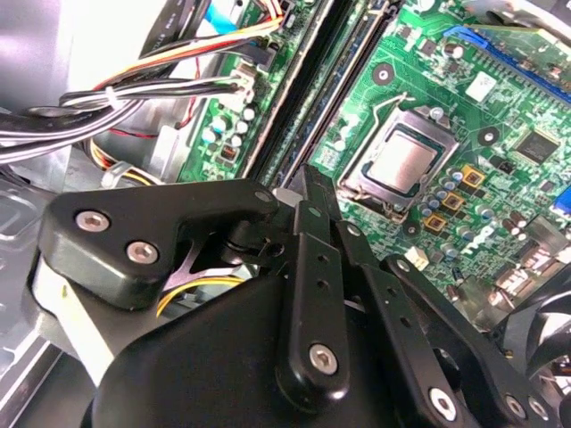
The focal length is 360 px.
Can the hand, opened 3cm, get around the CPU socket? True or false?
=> False.
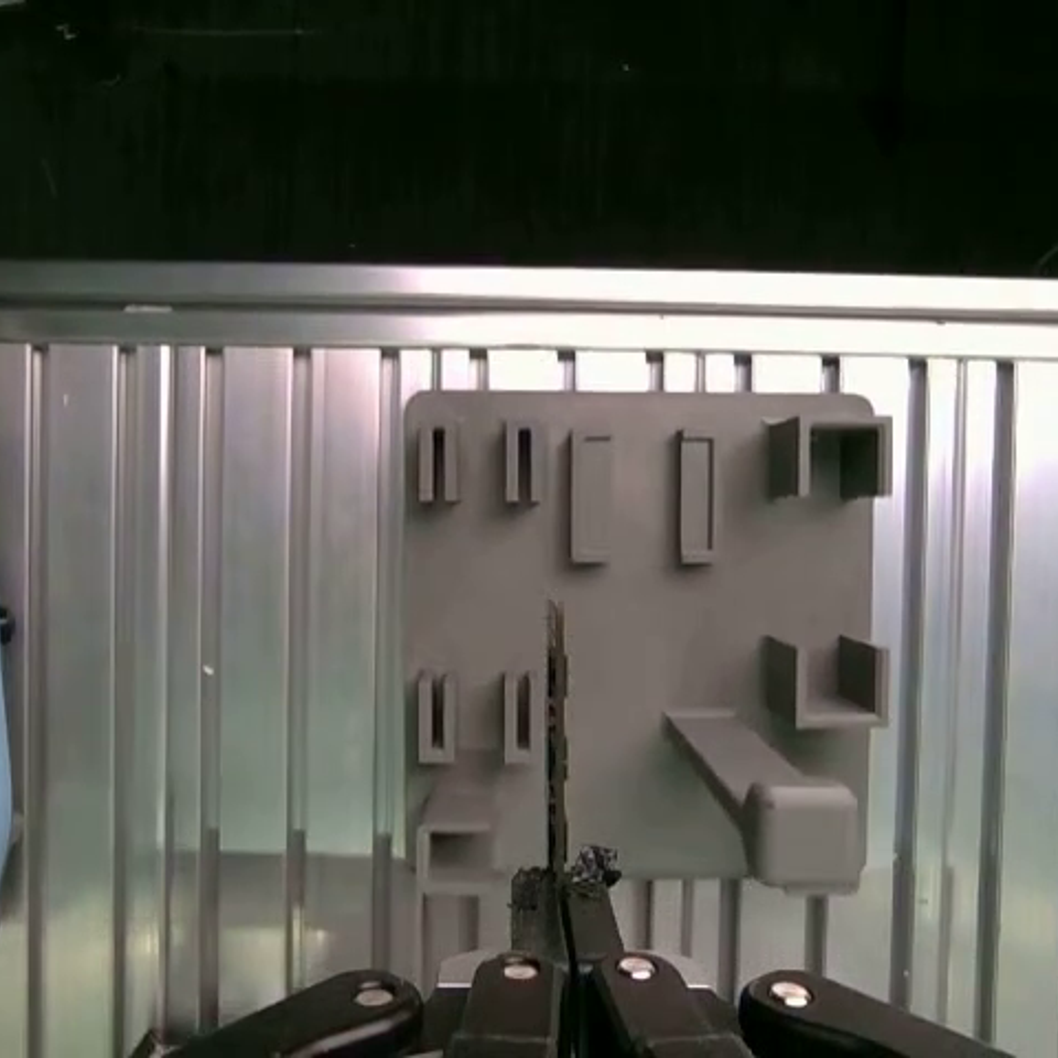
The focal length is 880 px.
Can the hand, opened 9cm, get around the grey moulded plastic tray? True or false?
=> False.
